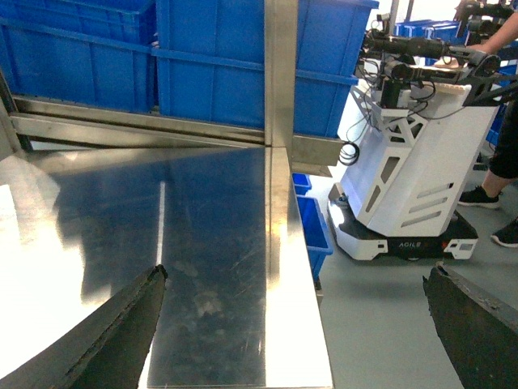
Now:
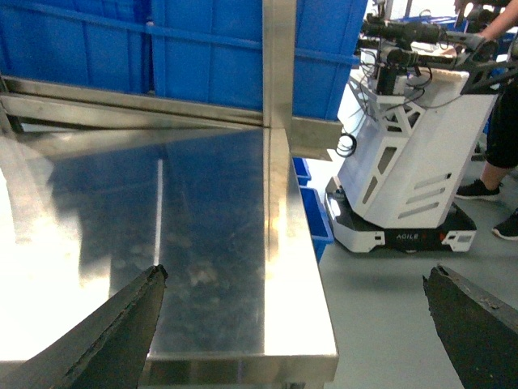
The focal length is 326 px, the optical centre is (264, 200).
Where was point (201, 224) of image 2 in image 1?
[206, 252]
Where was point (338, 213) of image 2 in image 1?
[341, 221]
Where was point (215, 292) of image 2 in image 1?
[221, 323]
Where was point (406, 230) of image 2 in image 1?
[409, 238]
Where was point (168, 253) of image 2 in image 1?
[174, 282]
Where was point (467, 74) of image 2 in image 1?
[469, 86]
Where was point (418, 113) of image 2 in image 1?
[420, 124]
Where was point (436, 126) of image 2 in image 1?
[437, 137]
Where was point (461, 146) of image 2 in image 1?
[464, 156]
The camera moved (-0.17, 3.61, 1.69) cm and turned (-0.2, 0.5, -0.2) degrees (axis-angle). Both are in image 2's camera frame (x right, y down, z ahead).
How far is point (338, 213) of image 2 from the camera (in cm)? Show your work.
In image 1: (341, 221)
Lens distortion: small
Corrected for the turn = (341, 221) rotated by (0.2, -0.5, 0.2) degrees = (338, 220)
Disparity in y = 220 - 213 = 7 px, too small to triangulate
Depth: about 158.9 cm
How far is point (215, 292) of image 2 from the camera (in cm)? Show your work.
In image 1: (221, 323)
Lens distortion: small
Corrected for the turn = (221, 323) rotated by (0.2, -0.5, 0.2) degrees = (218, 322)
Disparity in y = 322 - 292 = 30 px
Pixels from centre = 322 - 200 = 122 px
Depth = (focal length * move down - pixels from centre * move ahead) / disparity = (326 * 3.61 - 122 * 1.69) / 30 = (1176.86 - 206.18) / 30 = 970.68 / 30 = 32.4 cm
